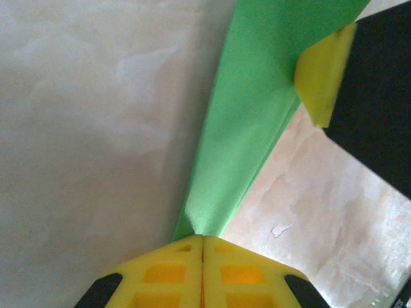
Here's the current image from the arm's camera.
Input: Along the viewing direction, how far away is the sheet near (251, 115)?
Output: 9.8 cm
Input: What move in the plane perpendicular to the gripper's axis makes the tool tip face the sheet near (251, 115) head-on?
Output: Right 1.8 cm; up 4.3 cm
